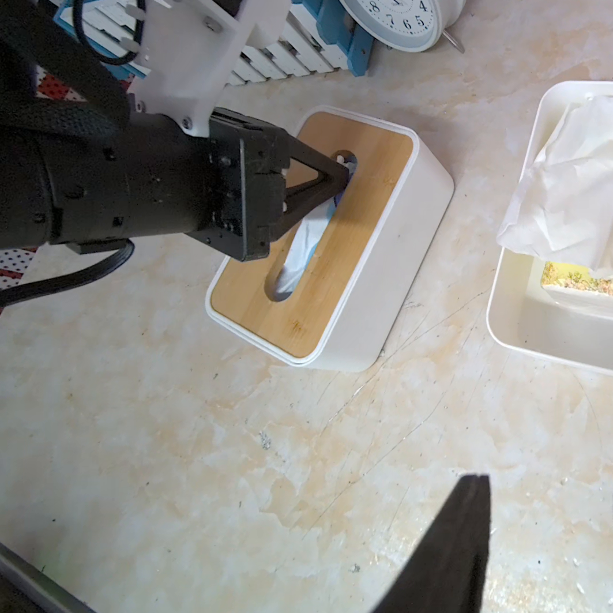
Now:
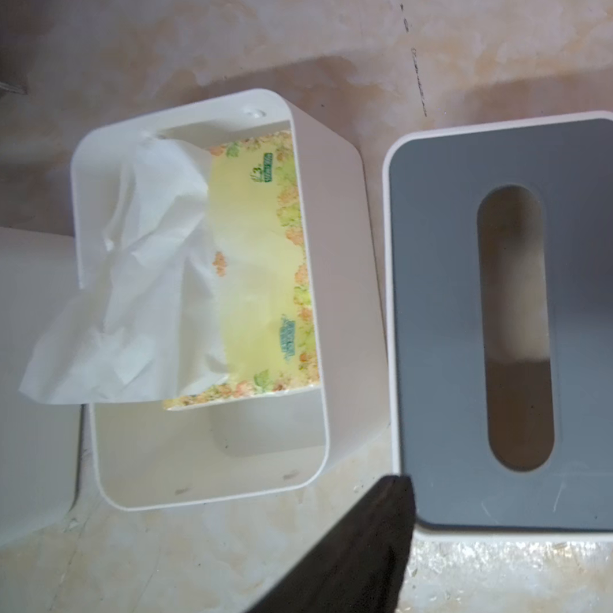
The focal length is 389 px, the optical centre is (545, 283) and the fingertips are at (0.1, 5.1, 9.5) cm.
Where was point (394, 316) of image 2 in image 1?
out of view
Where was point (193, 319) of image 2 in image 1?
out of view
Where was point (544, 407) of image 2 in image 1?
out of view
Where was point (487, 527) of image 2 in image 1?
out of view
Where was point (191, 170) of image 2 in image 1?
out of view
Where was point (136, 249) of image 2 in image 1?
[578, 164]
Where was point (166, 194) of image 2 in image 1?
[604, 135]
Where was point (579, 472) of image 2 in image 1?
out of view
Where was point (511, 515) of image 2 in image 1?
out of view
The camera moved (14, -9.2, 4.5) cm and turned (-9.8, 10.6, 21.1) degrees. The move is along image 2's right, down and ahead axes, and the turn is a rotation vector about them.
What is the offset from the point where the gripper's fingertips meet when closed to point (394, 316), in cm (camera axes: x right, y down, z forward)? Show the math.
Match in image 1: out of view, so can't triangulate
Depth ≈ 18.0 cm
Right of the camera = (x − centre x) × depth / focal length = (394 − 545) × 18.0 / 389 = -7.0 cm
Down from the camera = (y − centre y) × depth / focal length = (316 − 283) × 18.0 / 389 = 1.5 cm
From the fingertips = (right, down, depth) − fingertips = (-7.0, 1.5, 18.0) − (0.1, 5.1, 9.5) = (-7.1, -3.6, 8.5) cm
Between the fingers? no
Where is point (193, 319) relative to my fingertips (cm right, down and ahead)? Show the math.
Match in image 1: out of view, so can't triangulate
Depth ≈ 17.8 cm
Right of the camera = (x − centre x) × depth / focal length = (193 − 545) × 17.8 / 389 = -16.1 cm
Down from the camera = (y − centre y) × depth / focal length = (319 − 283) × 17.8 / 389 = 1.6 cm
From the fingertips = (right, down, depth) − fingertips = (-16.1, 1.6, 17.8) − (0.1, 5.1, 9.5) = (-16.2, -3.5, 8.3) cm
Between the fingers? no
